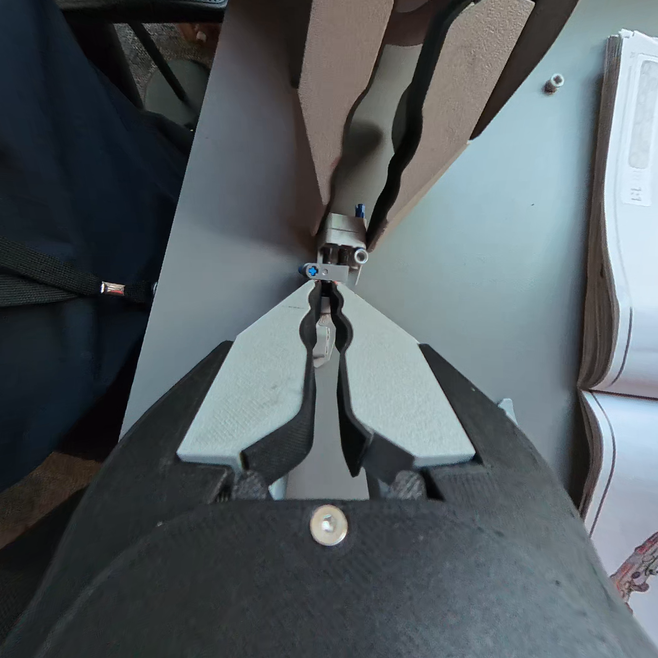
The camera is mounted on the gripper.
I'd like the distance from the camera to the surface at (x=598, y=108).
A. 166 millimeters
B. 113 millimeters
A. 166 millimeters
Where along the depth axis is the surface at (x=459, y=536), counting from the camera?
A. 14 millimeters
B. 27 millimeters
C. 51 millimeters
C. 51 millimeters
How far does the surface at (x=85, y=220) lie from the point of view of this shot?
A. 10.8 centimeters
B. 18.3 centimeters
B. 18.3 centimeters
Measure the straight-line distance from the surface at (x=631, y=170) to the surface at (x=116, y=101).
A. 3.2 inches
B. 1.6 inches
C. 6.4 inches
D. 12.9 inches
D. 12.9 inches
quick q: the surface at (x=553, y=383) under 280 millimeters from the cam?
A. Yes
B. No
A. Yes
